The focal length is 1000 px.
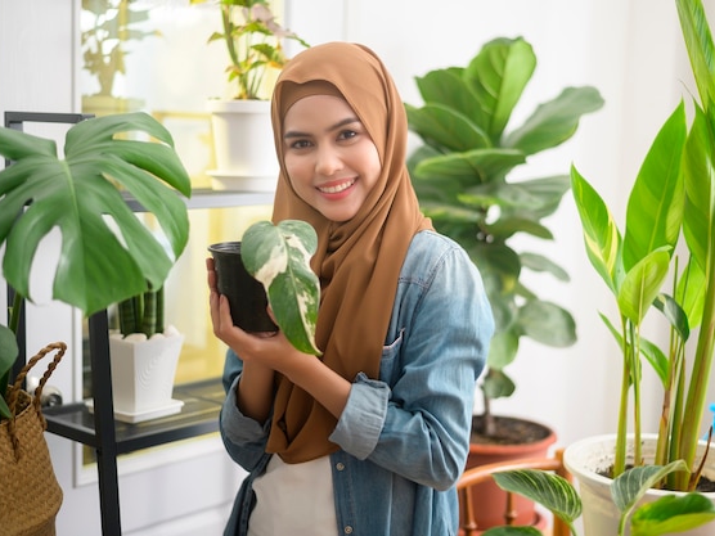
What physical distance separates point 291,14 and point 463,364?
109cm

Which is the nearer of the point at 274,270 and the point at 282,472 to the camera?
the point at 274,270

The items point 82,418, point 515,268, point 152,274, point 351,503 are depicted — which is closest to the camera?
point 152,274

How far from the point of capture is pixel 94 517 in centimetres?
189

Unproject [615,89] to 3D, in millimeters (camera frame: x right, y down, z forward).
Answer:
(733, -508, 2829)

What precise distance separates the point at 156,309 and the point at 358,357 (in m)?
0.59

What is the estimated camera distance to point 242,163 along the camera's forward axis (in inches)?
74.2

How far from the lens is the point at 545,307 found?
2.41m

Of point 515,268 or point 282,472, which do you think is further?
point 515,268

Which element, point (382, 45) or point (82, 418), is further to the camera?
point (382, 45)

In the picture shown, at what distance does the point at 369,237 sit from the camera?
1345 mm

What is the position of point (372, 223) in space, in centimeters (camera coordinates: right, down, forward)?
(2, -6, 136)

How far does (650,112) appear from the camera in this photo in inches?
109

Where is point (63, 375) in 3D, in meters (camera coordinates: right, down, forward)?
(-0.54, 0.20, 1.84)

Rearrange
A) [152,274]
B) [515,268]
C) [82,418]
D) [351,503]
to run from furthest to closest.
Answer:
[515,268]
[82,418]
[351,503]
[152,274]

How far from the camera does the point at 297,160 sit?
1.34 meters

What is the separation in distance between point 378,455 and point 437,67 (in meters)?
1.43

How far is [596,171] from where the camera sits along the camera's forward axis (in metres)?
2.86

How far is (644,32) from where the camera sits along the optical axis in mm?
2769

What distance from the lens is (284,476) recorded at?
1.35 metres

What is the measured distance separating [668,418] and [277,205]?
68 cm

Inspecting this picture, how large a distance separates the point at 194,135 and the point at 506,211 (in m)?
0.79

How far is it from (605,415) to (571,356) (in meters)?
0.23
